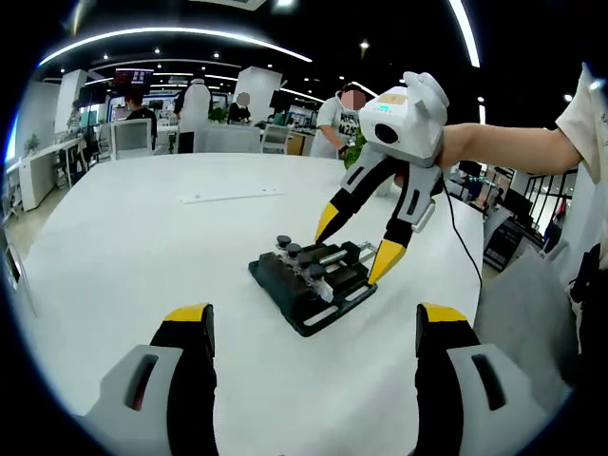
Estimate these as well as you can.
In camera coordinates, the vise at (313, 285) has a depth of 0.216 m.
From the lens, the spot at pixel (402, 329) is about 0.226 m away.
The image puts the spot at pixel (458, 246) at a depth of 0.523 m.
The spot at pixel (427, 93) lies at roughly 0.120 m from the camera.
